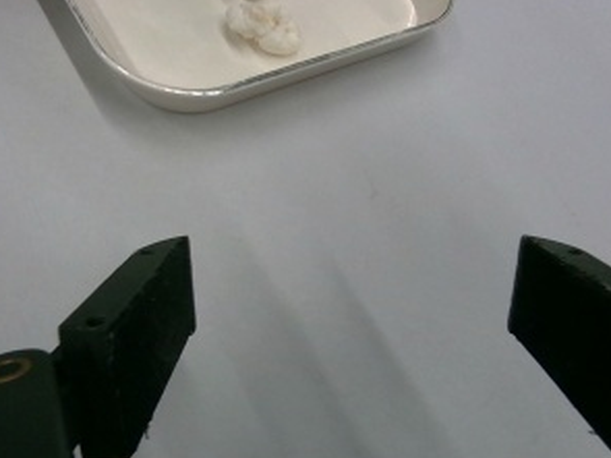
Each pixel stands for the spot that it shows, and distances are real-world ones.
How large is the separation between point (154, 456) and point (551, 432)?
0.397 ft

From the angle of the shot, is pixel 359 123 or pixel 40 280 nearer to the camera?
pixel 40 280

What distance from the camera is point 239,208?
14.4 cm

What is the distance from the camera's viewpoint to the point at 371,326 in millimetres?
140

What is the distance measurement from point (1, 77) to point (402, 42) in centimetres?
14.2

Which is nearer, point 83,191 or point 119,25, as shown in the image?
point 83,191

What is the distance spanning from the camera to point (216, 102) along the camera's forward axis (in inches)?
5.76

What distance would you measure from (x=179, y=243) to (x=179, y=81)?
0.09 meters

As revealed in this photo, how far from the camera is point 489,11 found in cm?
22.3

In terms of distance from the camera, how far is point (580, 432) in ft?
0.47

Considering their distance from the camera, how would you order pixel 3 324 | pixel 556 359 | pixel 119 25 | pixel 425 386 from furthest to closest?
pixel 119 25
pixel 425 386
pixel 3 324
pixel 556 359

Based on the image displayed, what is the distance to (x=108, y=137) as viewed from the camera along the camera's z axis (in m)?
0.14

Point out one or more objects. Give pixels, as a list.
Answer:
- tray (183, 86)

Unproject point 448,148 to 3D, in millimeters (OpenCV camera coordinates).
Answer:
(57, -32, 179)

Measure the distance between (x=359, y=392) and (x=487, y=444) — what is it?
1.72 inches

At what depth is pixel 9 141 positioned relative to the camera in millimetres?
133

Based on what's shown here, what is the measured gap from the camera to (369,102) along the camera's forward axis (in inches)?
6.97

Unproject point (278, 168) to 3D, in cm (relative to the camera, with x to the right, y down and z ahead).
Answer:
(-0.9, -2.0, 15.4)
